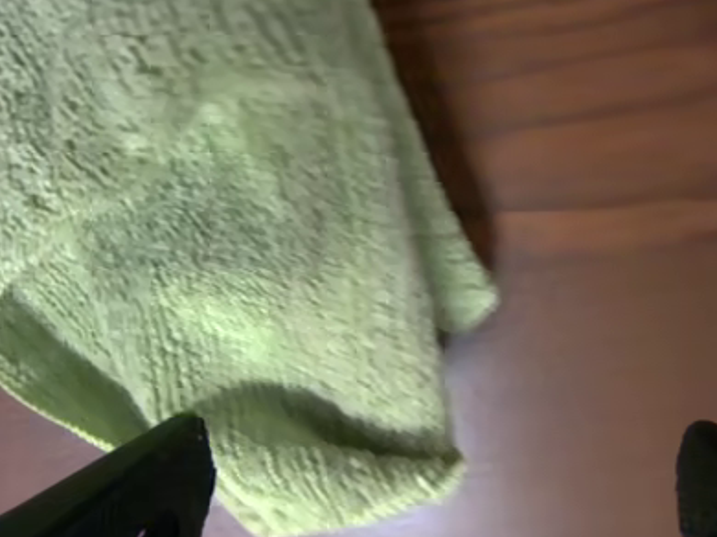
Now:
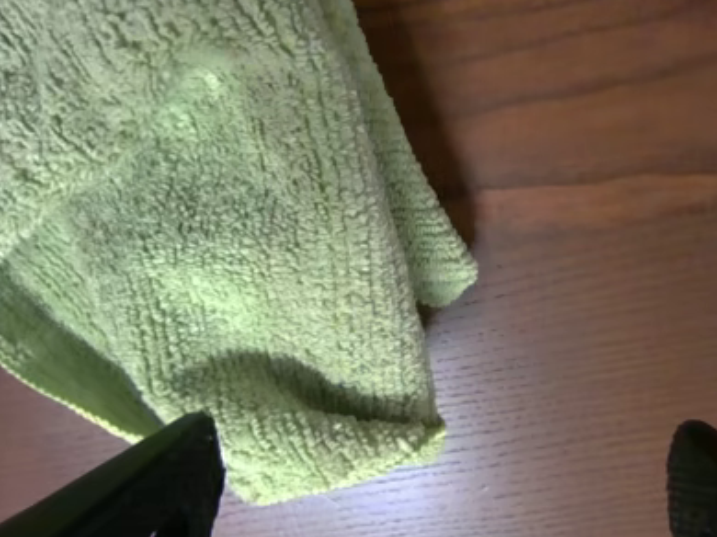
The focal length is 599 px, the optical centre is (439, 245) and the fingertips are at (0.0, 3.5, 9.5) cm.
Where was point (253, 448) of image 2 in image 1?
[265, 484]
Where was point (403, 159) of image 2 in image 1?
[425, 184]
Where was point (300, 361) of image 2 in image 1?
[316, 393]
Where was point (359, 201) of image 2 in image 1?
[383, 233]
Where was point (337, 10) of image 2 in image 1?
[363, 31]
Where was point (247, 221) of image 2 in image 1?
[265, 251]
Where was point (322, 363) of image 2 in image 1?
[338, 395]
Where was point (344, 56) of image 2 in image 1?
[371, 81]
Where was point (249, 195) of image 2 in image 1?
[268, 224]
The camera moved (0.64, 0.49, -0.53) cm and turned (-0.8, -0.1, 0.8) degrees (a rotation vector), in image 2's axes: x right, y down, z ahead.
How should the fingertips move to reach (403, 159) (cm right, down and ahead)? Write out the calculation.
Same point in image 1: (425, 184)
Lens distortion: small
Without the rotation = (425, 184) rotated by (0.8, 0.1, -0.8) degrees = (425, 176)
Shift in x = 425 − 403 = 22 px
Pixels from centre = 425 − 439 = -14 px
Depth = (focal length × move right − pixels from centre × move ahead) ÷ shift = (599 × 0.64 − (-14) × (-0.53)) ÷ 22 = (383.36 − 7.42) ÷ 22 = 375.94 ÷ 22 = 17.1 cm
Right of the camera = (x − centre x) × depth ÷ focal length = (403 − 439) × 17.1 ÷ 599 = -1.0 cm
Down from the camera = (y − centre y) × depth ÷ focal length = (159 − 245) × 17.1 ÷ 599 = -2.5 cm
Offset = (right, down, depth) − fingertips = (-1.0, -2.5, 17.1) − (0.0, 3.5, 9.5) = (-1.0, -6.0, 7.6) cm
Is that point where the fingertips would close? no
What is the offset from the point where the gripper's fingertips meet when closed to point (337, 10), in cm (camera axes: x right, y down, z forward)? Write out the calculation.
Same point in image 1: (363, 31)
Lens distortion: small
Without the rotation = (363, 31) rotated by (0.8, 0.1, -0.8) degrees = (361, 23)
Shift in x = 361 − 337 = 24 px
Pixels from centre = 361 − 439 = -78 px
Depth = (focal length × move right − pixels from centre × move ahead) ÷ shift = (599 × 0.64 − (-78) × (-0.53)) ÷ 24 = (383.36 − 41.34) ÷ 24 = 342.02 ÷ 24 = 14.3 cm
Right of the camera = (x − centre x) × depth ÷ focal length = (337 − 439) × 14.3 ÷ 599 = -2.4 cm
Down from the camera = (y − centre y) × depth ÷ focal length = (10 − 245) × 14.3 ÷ 599 = -5.6 cm
Offset = (right, down, depth) − fingertips = (-2.4, -5.6, 14.3) − (0.0, 3.5, 9.5) = (-2.4, -9.1, 4.8) cm
Is that point where the fingertips would close? no
